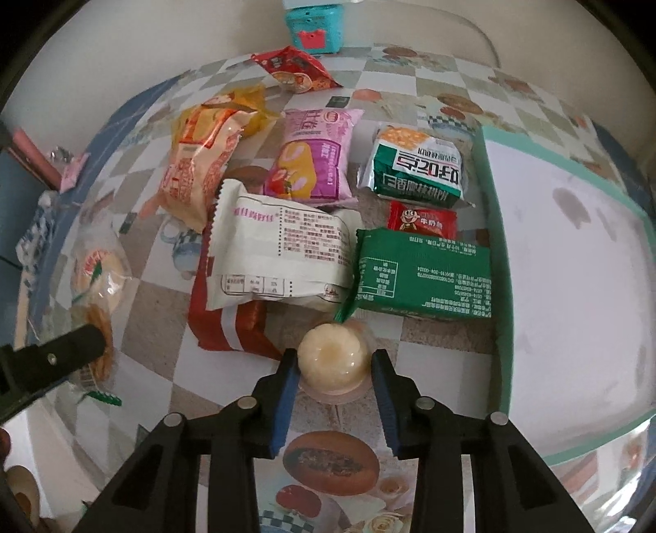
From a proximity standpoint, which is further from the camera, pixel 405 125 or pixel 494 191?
pixel 405 125

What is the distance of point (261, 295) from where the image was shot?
10.4 centimetres

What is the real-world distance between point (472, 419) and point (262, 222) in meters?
0.12

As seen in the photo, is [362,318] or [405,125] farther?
[405,125]

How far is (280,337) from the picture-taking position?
0.447ft

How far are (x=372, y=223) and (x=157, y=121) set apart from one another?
1.225 ft

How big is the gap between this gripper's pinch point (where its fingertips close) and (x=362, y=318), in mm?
26

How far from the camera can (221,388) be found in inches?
5.10

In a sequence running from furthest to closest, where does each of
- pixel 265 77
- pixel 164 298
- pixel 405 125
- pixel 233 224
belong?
pixel 265 77
pixel 405 125
pixel 164 298
pixel 233 224

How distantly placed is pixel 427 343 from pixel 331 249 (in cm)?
7.2

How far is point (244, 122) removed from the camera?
14.6cm

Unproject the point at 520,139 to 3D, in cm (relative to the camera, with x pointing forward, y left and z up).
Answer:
(13.3, -15.2, 12.1)

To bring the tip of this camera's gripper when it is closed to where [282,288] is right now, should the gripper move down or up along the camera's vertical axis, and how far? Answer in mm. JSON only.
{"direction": "up", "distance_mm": 36}

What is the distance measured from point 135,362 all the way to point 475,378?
0.23 meters

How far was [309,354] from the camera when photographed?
0.10 metres

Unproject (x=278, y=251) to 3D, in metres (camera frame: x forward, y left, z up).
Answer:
(0.110, 0.024, 0.017)

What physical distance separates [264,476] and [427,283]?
0.14 m

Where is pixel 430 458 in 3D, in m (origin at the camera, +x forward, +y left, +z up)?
(0.050, -0.025, -0.044)

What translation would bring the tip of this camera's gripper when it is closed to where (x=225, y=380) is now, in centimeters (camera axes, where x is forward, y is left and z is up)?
(0.2, 6.3, -1.7)

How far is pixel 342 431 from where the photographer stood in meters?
0.12

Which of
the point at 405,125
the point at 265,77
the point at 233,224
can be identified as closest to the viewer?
the point at 233,224

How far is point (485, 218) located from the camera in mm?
147

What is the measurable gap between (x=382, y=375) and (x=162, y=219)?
20.9 centimetres

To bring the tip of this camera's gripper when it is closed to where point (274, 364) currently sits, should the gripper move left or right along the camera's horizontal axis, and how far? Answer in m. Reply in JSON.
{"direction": "left", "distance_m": 0.033}

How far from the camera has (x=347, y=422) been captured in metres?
0.12

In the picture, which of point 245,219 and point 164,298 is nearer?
point 245,219

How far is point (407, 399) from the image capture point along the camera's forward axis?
0.256 ft
